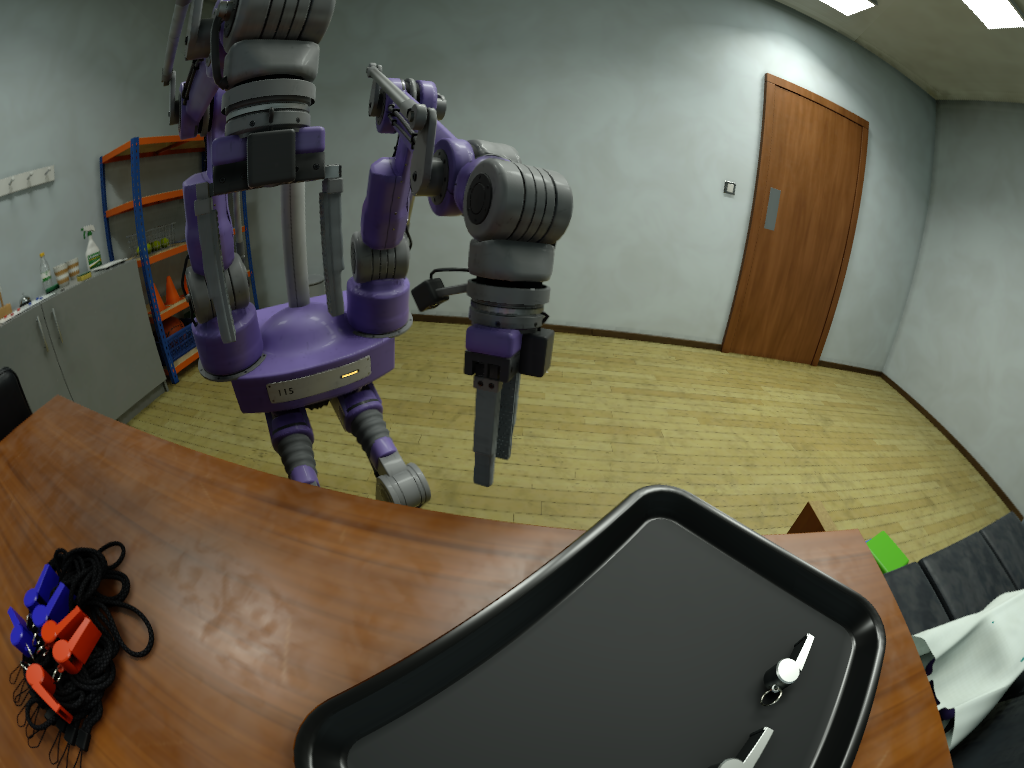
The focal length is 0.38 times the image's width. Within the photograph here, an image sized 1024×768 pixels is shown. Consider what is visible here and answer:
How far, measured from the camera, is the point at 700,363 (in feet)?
8.002

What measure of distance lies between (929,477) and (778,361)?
5.028 ft

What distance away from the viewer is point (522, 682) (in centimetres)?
18.2

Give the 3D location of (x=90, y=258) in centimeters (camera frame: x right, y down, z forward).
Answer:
(-237.5, -70.7, 118.1)

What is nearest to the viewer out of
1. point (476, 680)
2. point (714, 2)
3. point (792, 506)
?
point (476, 680)

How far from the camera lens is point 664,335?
266.9cm

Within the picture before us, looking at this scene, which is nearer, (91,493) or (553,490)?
(91,493)

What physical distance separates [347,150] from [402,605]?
2823 millimetres

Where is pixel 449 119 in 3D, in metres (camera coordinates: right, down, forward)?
(-0.397, -1.679, 2.065)

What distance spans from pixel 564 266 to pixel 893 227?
9.609 ft

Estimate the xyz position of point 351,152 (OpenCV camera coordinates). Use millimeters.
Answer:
(-1095, -1579, 2186)

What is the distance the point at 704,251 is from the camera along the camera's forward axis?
2340 millimetres

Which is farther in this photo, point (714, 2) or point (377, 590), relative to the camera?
point (714, 2)

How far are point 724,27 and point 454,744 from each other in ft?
10.585

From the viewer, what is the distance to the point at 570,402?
1.913 m

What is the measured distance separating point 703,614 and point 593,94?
8.581ft

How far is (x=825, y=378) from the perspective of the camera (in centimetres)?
241.7

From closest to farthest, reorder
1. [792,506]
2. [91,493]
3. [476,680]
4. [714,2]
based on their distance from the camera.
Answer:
[476,680] < [91,493] < [792,506] < [714,2]

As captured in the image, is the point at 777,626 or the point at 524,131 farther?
the point at 524,131

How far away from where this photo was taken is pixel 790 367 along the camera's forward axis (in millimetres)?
2531

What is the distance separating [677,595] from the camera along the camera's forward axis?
0.235m

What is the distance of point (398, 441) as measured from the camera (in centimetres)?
156.3

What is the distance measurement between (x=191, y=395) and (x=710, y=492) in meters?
2.665
